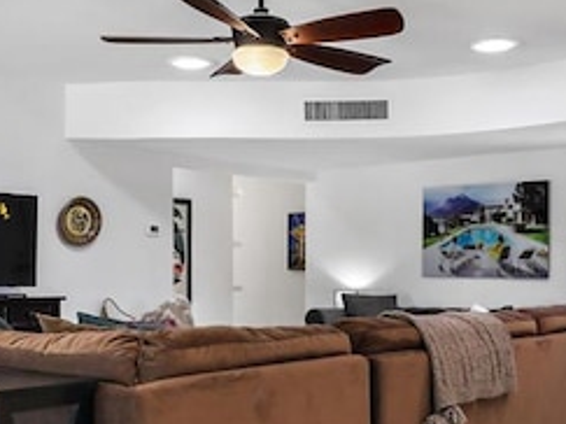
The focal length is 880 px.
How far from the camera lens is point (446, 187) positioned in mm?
8190

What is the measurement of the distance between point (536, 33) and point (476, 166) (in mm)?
2574

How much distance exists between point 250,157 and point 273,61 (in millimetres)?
3583

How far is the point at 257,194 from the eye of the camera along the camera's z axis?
1114 centimetres

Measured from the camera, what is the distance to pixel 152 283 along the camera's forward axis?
765 cm

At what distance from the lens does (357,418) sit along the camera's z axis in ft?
9.58

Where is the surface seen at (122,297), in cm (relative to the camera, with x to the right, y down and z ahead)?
(-136, 73, 737)

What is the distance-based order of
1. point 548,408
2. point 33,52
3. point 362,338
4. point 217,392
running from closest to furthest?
point 217,392, point 362,338, point 548,408, point 33,52

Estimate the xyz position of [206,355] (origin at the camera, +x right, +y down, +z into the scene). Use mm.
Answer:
(-220, 412, 2485)

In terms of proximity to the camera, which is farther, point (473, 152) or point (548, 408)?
point (473, 152)

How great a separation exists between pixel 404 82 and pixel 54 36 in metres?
2.69

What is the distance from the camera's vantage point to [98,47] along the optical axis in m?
5.91

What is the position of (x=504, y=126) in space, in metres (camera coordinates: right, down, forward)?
(1.64, -0.62, 6.55)

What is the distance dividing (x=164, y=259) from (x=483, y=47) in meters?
3.39

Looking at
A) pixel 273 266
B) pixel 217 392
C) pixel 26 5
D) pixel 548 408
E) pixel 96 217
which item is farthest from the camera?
pixel 273 266

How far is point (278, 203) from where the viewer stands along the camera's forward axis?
11.1m

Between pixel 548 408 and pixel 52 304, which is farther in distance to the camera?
pixel 52 304

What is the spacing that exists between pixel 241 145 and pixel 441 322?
13.6 ft

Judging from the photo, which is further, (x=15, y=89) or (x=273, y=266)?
(x=273, y=266)

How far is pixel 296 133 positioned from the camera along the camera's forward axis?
23.0 ft

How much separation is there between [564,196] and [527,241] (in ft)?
1.62

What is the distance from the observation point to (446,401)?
10.6ft

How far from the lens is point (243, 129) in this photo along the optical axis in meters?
6.98
